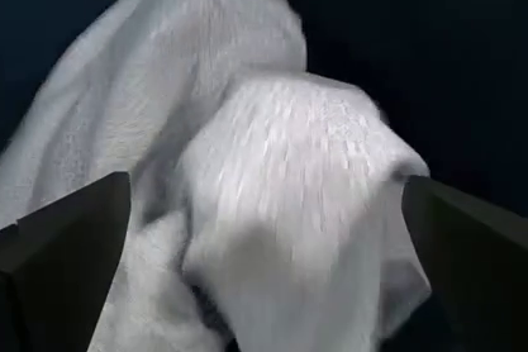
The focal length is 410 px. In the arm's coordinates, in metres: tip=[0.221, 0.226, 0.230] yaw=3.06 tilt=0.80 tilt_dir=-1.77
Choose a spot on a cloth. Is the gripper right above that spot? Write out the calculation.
Cloth: pixel (269, 258)
Where the gripper would land: (236, 244)
Error right in the image ≈ 0.015 m
Error up in the image ≈ -0.006 m
Image right, in the arm's axes = (cos(yaw), sin(yaw)) = (cos(3.06), sin(3.06)) = (-0.997, 0.082)
Image up, in the arm's axes = (-sin(yaw), cos(yaw)) = (-0.082, -0.997)
Move = error right × image right + error up × image up = 0.015 × (-0.997, 0.082) + (-0.006) × (-0.082, -0.997) = (-0.014, 0.007) m
Goal = tip + move = (0.221, 0.226) + (-0.014, 0.007) = (0.207, 0.233) m
Distance to move = √((-0.014)² + 0.007²) = 0.016 m
Lined up (within 0.02 m)? 0.016 < 0.02, so yes
